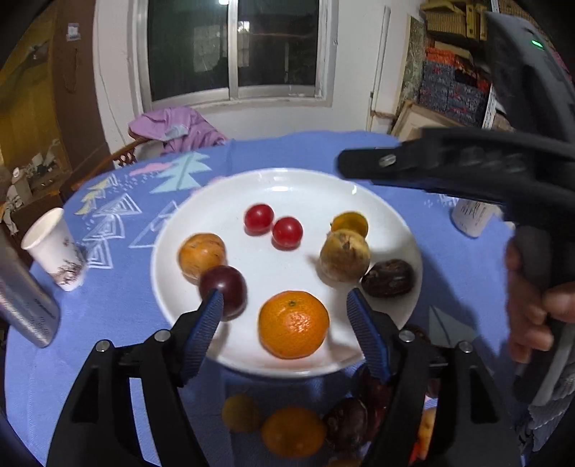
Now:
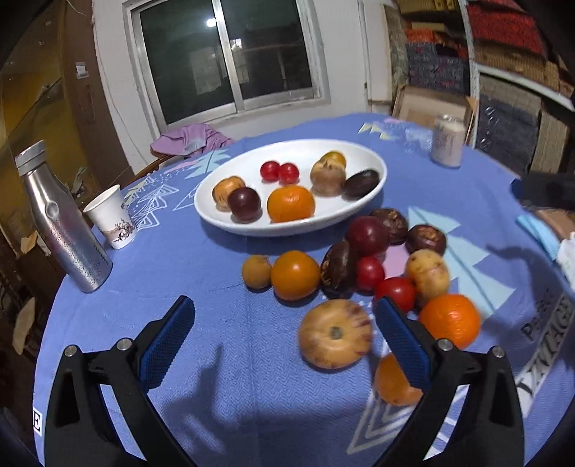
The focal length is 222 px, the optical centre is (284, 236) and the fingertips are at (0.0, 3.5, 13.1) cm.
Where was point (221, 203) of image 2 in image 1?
[189, 274]
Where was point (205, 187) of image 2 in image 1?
[169, 237]
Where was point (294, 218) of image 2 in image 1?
[297, 355]
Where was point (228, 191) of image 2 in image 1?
[200, 263]
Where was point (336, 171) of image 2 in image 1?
[360, 261]
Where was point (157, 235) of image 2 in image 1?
[108, 288]
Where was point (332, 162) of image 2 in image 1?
[356, 243]
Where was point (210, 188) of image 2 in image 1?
[176, 242]
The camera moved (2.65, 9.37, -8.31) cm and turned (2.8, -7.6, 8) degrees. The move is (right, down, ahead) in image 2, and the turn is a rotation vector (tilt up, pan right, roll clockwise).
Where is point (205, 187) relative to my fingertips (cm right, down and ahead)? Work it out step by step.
Same point in image 1: (169, 237)
Lens distortion: large, but it mostly cancels out here
Corrected for the turn = (169, 237) rotated by (-2.8, 7.6, -8) degrees = (206, 261)
Parallax in y = 261 − 187 = 74 px
Pixels from centre = 261 − 236 = 25 px
Depth = (focal length × move down − pixels from centre × move ahead) ÷ parallax = (222 × 9.37 − 25 × (-8.31)) ÷ 74 = (2080.14 − (-207.75)) ÷ 74 = 2287.89 ÷ 74 = 30.9 cm
Right of the camera ≈ -11.8 cm
Down from the camera ≈ -7.3 cm
Offset = (right, down, depth) − fingertips = (-11.8, -7.3, 30.9) − (0.0, 3.5, 13.1) = (-11.8, -10.8, 17.8) cm
Between the fingers? no
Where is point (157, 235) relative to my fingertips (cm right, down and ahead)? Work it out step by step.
Same point in image 1: (108, 288)
Lens distortion: too large to triangulate
Depth by eye ≈ 28.6 cm
Right of the camera ≈ -18.5 cm
Down from the camera ≈ -0.1 cm
Offset = (right, down, depth) − fingertips = (-18.5, -0.1, 28.6) − (0.0, 3.5, 13.1) = (-18.5, -3.6, 15.5) cm
Between the fingers? no
